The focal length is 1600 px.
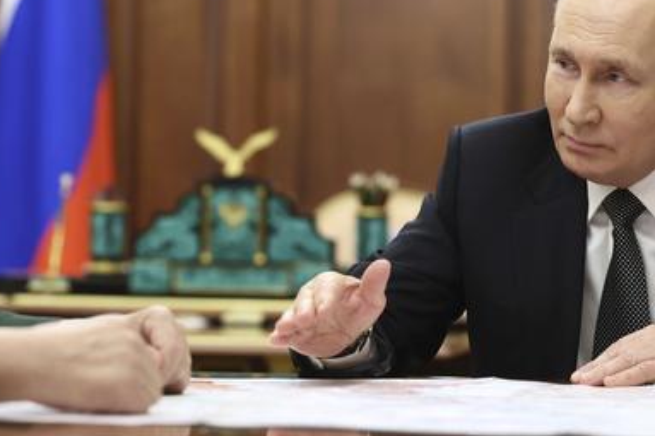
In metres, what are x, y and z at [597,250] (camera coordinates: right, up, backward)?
(0.43, -0.05, -2.55)

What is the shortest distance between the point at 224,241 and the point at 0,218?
182 cm

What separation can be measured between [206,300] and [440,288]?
2.38 meters

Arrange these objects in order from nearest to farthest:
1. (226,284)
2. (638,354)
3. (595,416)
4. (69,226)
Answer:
(595,416) → (638,354) → (226,284) → (69,226)

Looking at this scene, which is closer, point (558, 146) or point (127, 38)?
point (558, 146)

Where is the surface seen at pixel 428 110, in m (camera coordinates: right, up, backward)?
(0.44, 0.47, -7.00)

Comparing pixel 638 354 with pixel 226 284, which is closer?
pixel 638 354

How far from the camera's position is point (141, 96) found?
6.97 metres

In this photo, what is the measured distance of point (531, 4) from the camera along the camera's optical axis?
691 cm

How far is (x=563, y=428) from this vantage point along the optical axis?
1507mm

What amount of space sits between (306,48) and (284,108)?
29 centimetres

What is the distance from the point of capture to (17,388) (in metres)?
1.51

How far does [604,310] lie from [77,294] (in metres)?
2.82

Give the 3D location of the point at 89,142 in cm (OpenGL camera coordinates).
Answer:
(-97, 31, -652)

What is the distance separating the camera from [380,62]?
7.01 metres

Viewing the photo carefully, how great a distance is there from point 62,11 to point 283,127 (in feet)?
3.63

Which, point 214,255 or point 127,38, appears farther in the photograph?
point 127,38

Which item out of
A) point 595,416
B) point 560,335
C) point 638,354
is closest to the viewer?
point 595,416

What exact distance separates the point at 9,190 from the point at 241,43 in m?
1.22

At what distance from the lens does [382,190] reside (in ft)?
17.8

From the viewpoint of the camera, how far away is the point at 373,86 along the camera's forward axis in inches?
276

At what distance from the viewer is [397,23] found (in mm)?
6982

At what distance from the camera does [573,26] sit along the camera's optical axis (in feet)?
8.35
